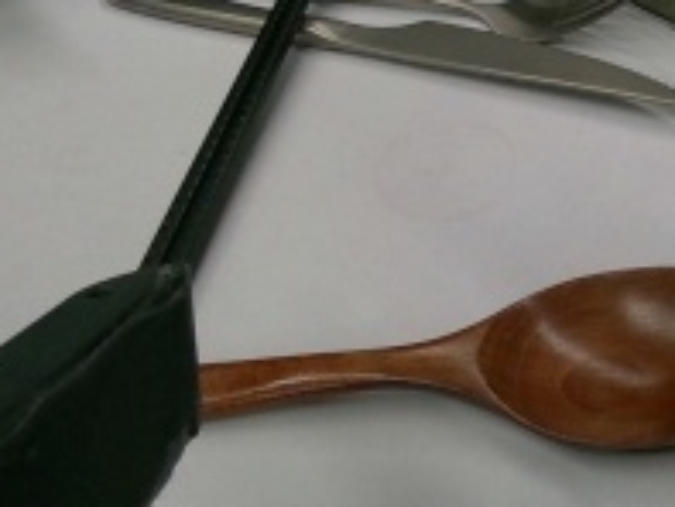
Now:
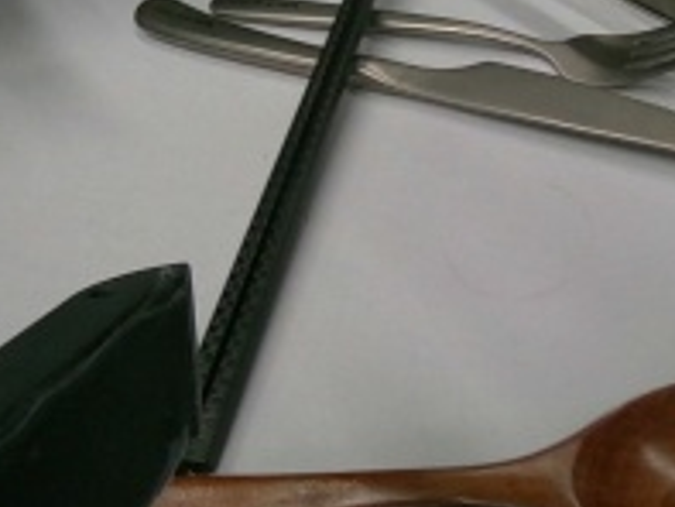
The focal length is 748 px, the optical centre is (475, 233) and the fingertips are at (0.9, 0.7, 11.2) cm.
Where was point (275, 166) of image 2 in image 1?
[221, 108]
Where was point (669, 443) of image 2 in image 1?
[572, 331]
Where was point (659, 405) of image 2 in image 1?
[563, 297]
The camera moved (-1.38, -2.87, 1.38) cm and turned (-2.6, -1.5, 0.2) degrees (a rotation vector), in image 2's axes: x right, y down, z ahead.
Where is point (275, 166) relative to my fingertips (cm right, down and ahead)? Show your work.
In image 1: (221, 108)
Lens distortion: small
Corrected for the turn = (221, 108) rotated by (2.6, 1.5, -0.2) degrees = (240, 75)
Parallax in y = 75 - 166 = -91 px
Pixels from centre = 75 - 233 = -158 px
Depth = (focal length * move down - pixels from centre * move ahead) / parallax = (748 * (-2.87) - (-158) * 1.38) / (-91) = (-2146.76 - (-218.04)) / (-91) = -1928.72 / (-91) = 21.2 cm
Right of the camera = (x - centre x) * depth / focal length = (275 - 475) * 21.2 / 748 = -5.7 cm
Down from the camera = (y - centre y) * depth / focal length = (166 - 233) * 21.2 / 748 = -1.9 cm
Offset = (right, down, depth) - fingertips = (-5.7, -1.9, 21.2) - (0.9, 0.7, 11.2) = (-6.6, -2.6, 10.0) cm
Between the fingers? no
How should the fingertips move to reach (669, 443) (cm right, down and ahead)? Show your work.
In image 1: (572, 331)
Lens distortion: small
Corrected for the turn = (572, 331) rotated by (2.6, 1.5, -0.2) degrees = (592, 297)
Parallax in y = 297 - 443 = -146 px
Pixels from centre = 297 - 233 = 64 px
Depth = (focal length * move down - pixels from centre * move ahead) / parallax = (748 * (-2.87) - 64 * 1.38) / (-146) = (-2146.76 - 88.32) / (-146) = -2235.08 / (-146) = 15.3 cm
Right of the camera = (x - centre x) * depth / focal length = (669 - 475) * 15.3 / 748 = 4.0 cm
Down from the camera = (y - centre y) * depth / focal length = (443 - 233) * 15.3 / 748 = 4.3 cm
Offset = (right, down, depth) - fingertips = (4.0, 4.3, 15.3) - (0.9, 0.7, 11.2) = (3.1, 3.6, 4.1) cm
Between the fingers? no
